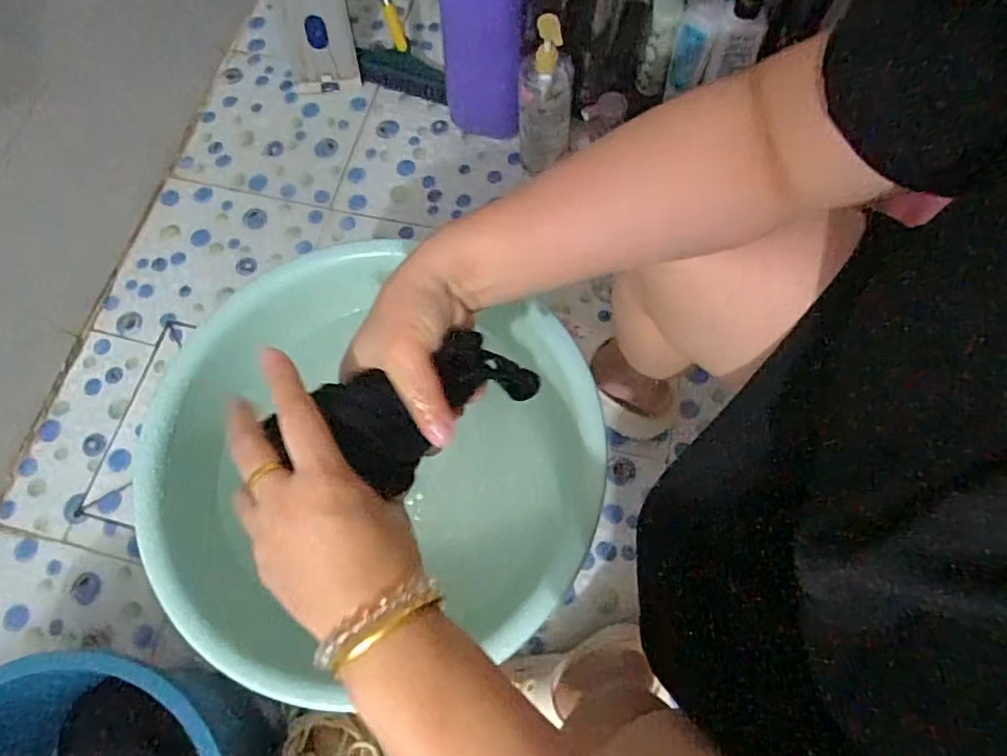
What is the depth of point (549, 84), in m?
0.81
